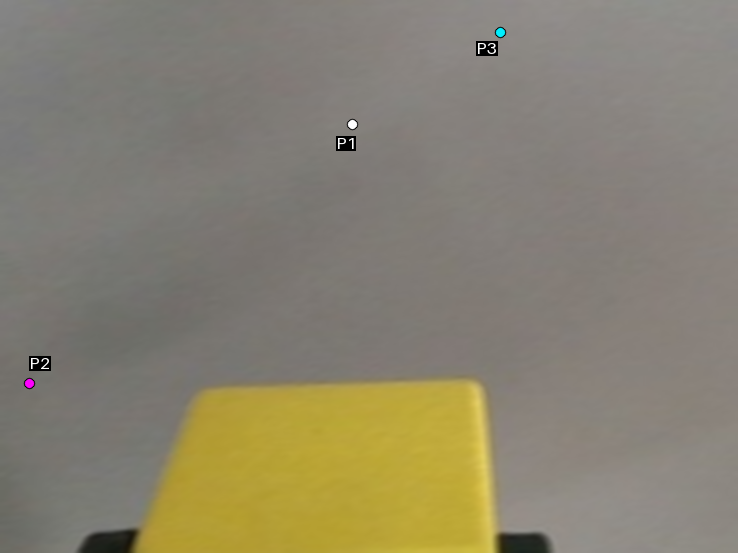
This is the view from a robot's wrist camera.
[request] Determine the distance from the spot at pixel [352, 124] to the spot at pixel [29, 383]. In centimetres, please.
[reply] 19.5
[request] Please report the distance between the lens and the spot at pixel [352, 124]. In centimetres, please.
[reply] 43.7
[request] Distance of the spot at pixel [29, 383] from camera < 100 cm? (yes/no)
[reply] yes
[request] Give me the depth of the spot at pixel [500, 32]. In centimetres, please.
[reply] 41.6
